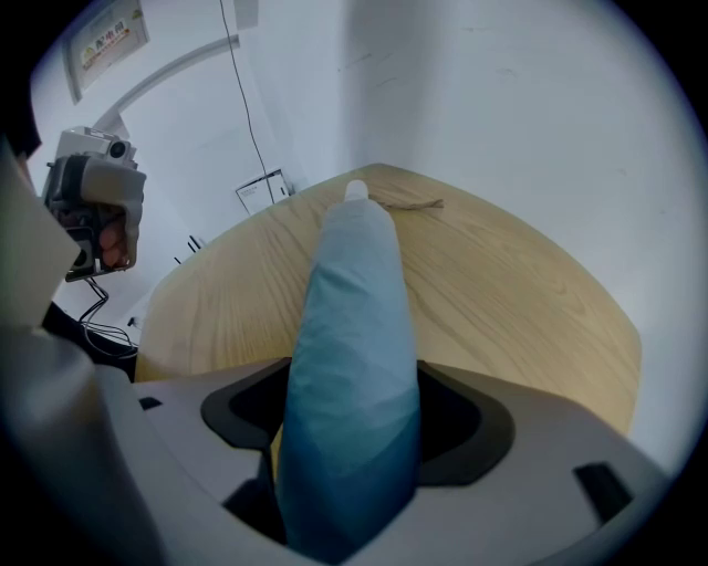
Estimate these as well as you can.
The depth of the spot at (431, 244) is 16.8 centimetres.
From the lens, the blue cloth at (355, 331) is about 6.5 centimetres away.
Of the spot at (215, 359) and the spot at (208, 243), the camera is farther from the spot at (208, 243).
Of the spot at (454, 200) and the spot at (224, 350), the camera is closer to the spot at (224, 350).
The camera is separated from the spot at (321, 332) by 6.7 centimetres.
In this image, the depth of the spot at (409, 369) is roughly 6.5 centimetres.
The real-world distance between the spot at (321, 332) and the blue cloth at (355, 331) is approximately 1.5 centimetres.
The actual distance between the spot at (409, 369) and the spot at (208, 243) is close to 39.1 centimetres.
